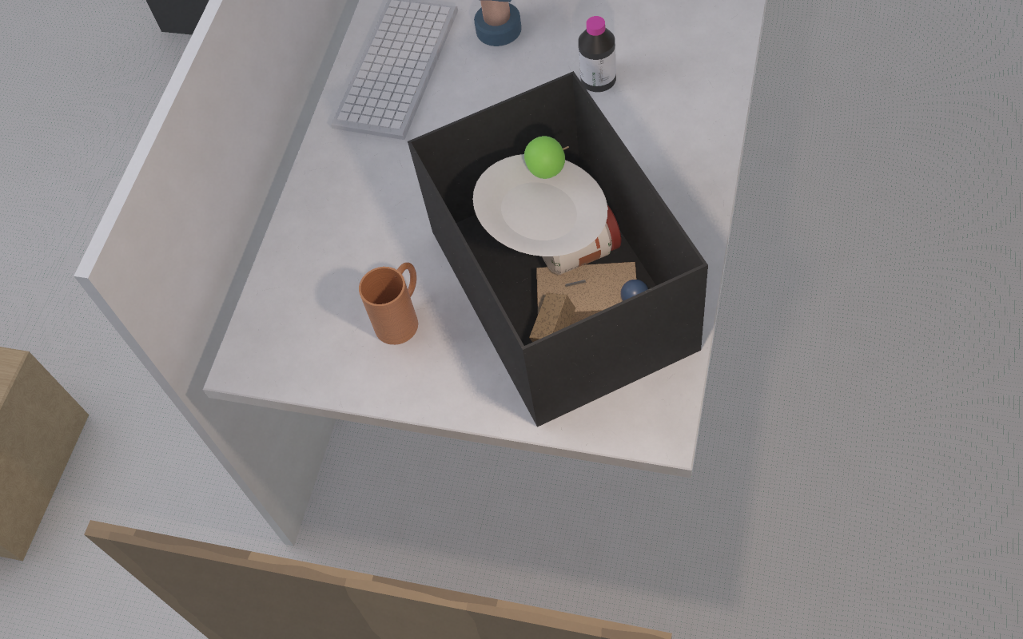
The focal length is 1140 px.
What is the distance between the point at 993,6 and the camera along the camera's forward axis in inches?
109.80

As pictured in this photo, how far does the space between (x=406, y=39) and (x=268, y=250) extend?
1.528 feet

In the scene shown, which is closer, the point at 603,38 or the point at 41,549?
the point at 603,38

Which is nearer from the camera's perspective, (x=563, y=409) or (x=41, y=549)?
(x=563, y=409)

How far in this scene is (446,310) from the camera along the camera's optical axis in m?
1.702

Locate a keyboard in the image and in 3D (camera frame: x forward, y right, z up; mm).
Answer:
(395, 69), at (1944, -199, 428)

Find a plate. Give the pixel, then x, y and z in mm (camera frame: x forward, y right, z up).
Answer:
(539, 208), at (1599, 40, 157)

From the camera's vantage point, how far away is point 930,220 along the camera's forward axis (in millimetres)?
2489

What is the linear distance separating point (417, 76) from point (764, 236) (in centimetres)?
95.2

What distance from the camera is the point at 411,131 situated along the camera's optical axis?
1890mm

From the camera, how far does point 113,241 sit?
1462mm

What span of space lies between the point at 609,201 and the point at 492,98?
319 millimetres

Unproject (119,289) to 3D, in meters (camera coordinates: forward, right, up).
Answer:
(1.493, -0.514, 0.039)

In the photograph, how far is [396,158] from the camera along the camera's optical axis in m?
1.864

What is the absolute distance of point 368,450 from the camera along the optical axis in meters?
2.340

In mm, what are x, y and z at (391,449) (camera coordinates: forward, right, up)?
(2336, -247, -267)

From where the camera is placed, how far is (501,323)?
1480mm

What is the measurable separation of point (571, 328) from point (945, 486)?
44.04 inches
